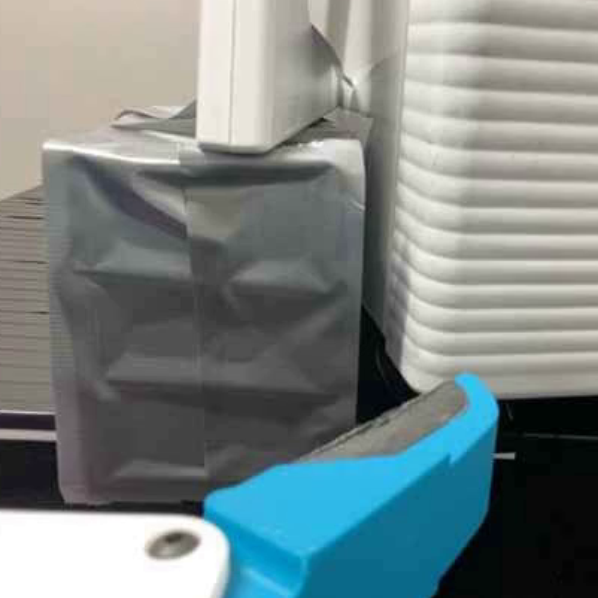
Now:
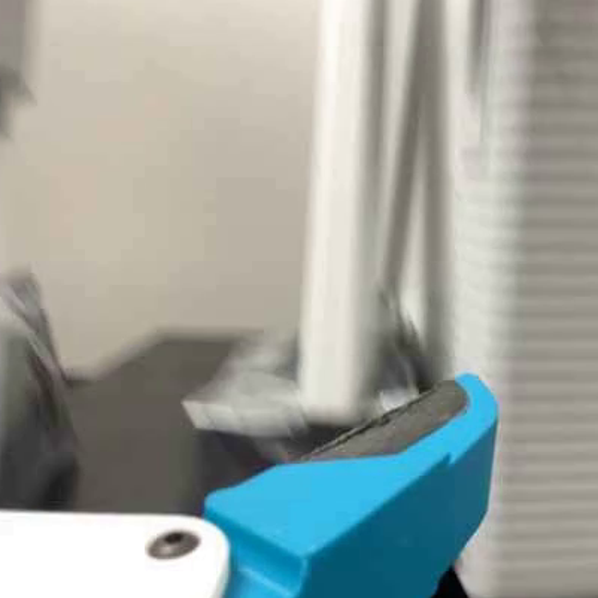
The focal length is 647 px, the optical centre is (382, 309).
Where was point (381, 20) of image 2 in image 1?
out of view
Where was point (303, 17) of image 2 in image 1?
out of view
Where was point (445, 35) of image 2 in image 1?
out of view
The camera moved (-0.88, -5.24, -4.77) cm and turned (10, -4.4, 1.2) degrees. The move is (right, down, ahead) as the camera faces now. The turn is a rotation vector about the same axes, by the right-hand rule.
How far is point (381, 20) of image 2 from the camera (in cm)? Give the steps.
Same point in image 1: out of view, so can't triangulate
Depth ≈ 24.0 cm
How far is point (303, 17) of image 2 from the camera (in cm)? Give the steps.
Same point in image 1: out of view, so can't triangulate
Depth ≈ 77.3 cm
